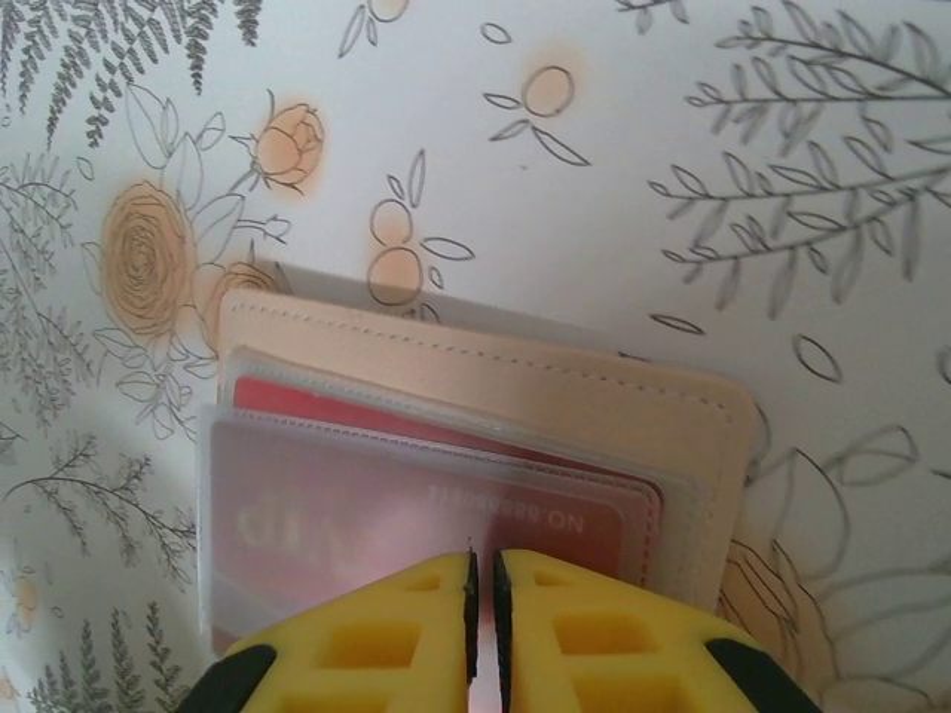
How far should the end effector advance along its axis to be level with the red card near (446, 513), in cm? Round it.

1 centimeter

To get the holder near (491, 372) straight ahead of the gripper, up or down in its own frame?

up

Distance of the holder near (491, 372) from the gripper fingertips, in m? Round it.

0.03 meters

